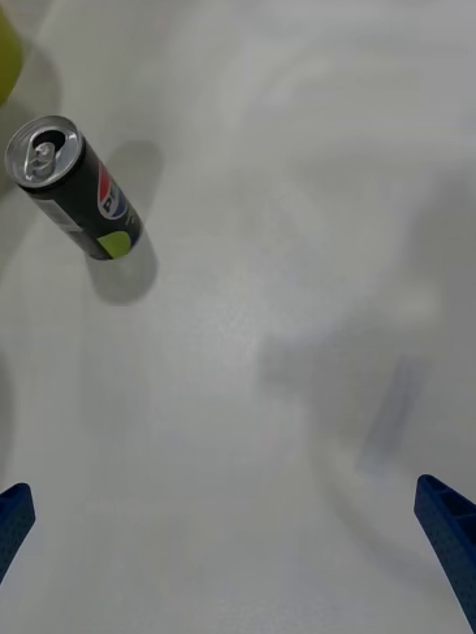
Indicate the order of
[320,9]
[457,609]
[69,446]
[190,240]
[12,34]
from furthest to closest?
[12,34] > [320,9] > [190,240] > [69,446] > [457,609]

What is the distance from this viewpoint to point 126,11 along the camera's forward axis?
1.651 ft

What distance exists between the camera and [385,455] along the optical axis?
31.6cm

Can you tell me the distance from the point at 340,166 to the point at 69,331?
0.24 metres

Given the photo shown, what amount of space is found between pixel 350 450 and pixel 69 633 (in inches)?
8.53

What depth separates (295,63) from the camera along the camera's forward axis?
0.44m

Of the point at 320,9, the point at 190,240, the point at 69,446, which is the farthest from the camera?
the point at 320,9

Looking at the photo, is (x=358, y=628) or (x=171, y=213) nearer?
(x=358, y=628)

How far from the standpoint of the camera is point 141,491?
33.7 cm

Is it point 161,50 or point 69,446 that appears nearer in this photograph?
point 69,446

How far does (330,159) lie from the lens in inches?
15.76

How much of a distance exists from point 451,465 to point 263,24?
1.298ft

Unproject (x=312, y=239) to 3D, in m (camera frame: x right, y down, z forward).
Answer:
(0.055, -0.056, 0.379)

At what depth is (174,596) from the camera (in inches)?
12.16

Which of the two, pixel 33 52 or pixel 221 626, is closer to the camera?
pixel 221 626

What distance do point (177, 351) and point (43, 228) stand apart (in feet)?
0.55

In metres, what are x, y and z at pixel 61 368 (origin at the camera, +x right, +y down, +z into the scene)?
(-0.133, 0.039, 0.382)

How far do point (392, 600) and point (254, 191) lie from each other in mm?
297

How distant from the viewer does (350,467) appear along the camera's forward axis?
317mm

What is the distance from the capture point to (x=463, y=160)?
0.38 metres

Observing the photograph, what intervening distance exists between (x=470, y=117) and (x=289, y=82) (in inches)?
5.70

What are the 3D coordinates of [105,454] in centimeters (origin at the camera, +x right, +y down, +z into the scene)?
(-9.3, 9.6, 35.1)

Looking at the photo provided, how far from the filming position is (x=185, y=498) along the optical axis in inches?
12.98
